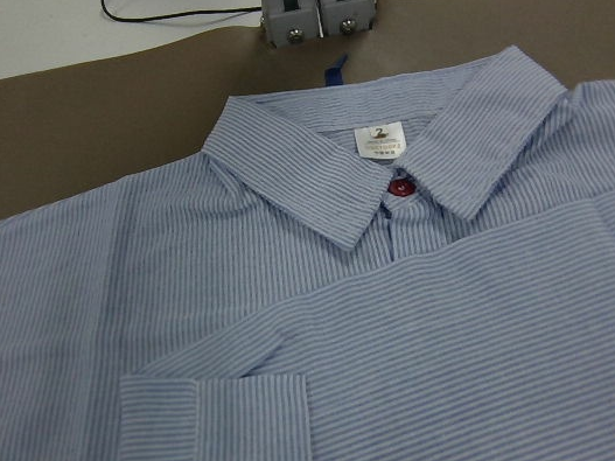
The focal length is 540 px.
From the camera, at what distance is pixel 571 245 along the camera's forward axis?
237 millimetres

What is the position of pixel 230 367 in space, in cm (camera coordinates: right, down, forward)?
(-3.2, 5.7, 22.7)

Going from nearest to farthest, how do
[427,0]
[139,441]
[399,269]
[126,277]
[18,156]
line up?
1. [139,441]
2. [399,269]
3. [126,277]
4. [18,156]
5. [427,0]

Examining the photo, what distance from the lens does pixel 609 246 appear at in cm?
23.3

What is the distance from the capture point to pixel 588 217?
0.242 m

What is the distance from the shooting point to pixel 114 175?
0.302 m

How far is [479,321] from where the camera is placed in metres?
0.223

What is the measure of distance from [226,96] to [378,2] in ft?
0.381

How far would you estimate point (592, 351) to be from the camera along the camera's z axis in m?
0.210

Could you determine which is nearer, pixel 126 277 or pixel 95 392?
pixel 95 392

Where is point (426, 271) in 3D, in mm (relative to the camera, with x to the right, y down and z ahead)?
(53, 18, 238)

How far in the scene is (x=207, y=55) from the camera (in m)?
0.349

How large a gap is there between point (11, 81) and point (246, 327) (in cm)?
25.9

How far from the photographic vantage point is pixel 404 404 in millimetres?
207

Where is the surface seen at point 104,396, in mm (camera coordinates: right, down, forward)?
(-85, 70, 227)

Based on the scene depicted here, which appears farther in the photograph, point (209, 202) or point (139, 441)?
point (209, 202)

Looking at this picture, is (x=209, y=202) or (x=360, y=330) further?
(x=209, y=202)

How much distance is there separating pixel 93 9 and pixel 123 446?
53.3cm

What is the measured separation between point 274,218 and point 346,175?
0.042 metres

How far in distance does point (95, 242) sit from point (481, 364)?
193 millimetres

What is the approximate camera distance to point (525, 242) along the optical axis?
24.1 cm

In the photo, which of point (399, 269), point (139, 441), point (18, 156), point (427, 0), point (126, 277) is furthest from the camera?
point (427, 0)
